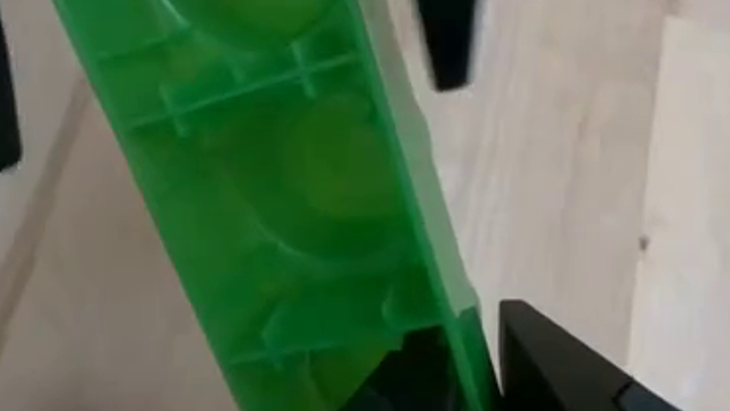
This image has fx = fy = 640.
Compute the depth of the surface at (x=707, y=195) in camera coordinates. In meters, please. 0.220 meters.
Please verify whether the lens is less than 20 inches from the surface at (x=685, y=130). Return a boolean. True
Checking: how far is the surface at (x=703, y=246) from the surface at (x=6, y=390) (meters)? 0.225 meters.
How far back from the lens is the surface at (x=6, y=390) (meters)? 0.185 meters.
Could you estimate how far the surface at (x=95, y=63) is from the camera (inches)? 3.0 inches.
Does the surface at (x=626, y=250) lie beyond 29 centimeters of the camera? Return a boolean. False
